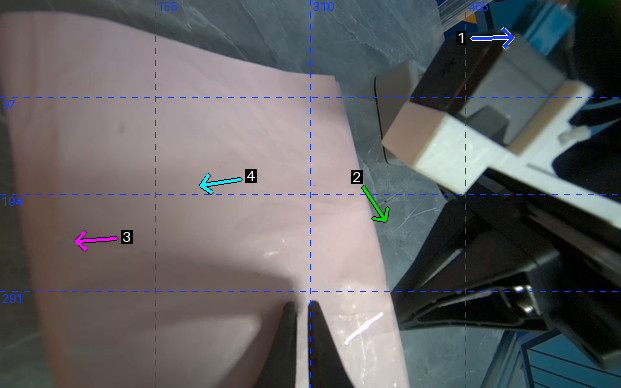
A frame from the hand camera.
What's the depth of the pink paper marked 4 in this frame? 8.1 centimetres
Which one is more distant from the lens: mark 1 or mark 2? mark 2
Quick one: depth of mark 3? 6.1 centimetres
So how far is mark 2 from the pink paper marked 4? 24.0 centimetres
